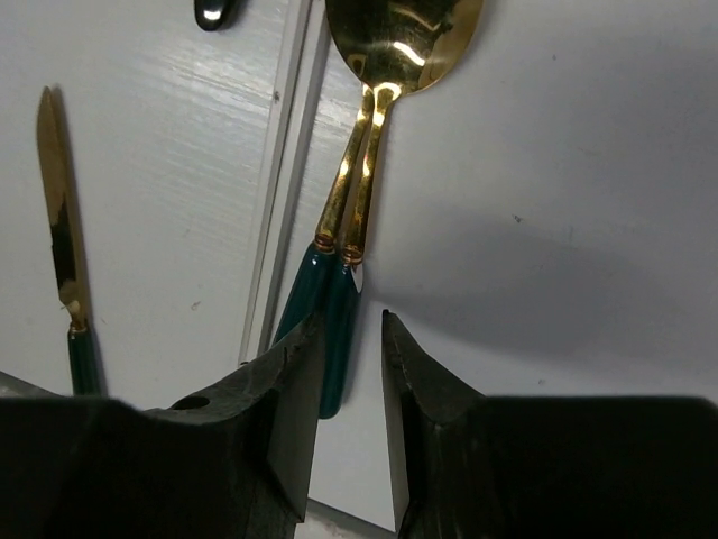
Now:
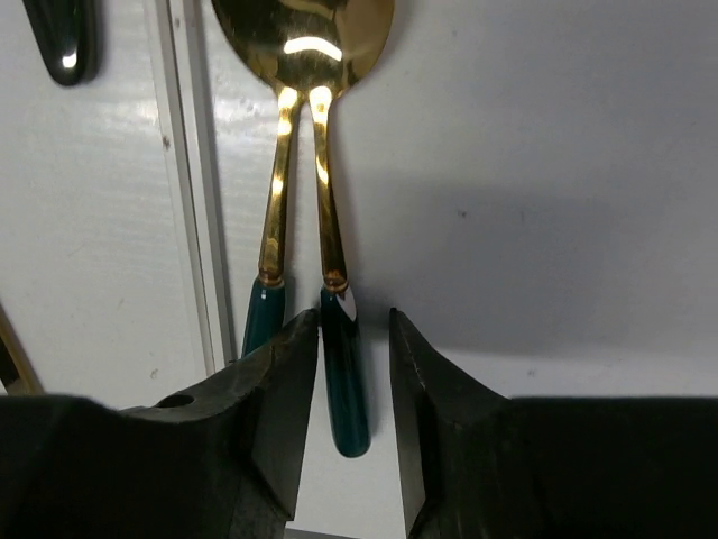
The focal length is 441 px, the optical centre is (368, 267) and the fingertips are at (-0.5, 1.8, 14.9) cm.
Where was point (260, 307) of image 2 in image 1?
[309, 270]
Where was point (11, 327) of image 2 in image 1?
[83, 244]
